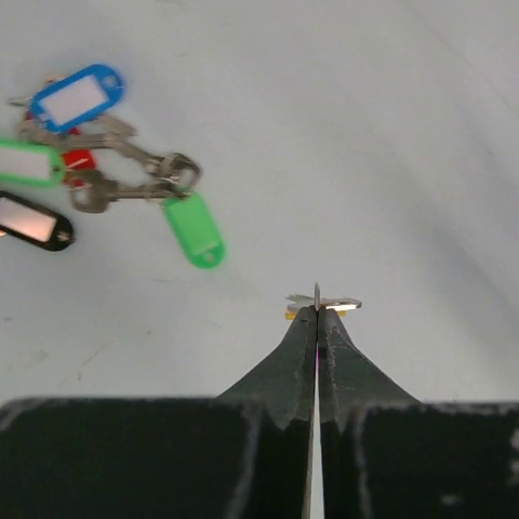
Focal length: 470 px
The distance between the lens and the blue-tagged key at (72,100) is 24 cm.
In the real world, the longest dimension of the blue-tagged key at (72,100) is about 5 cm.
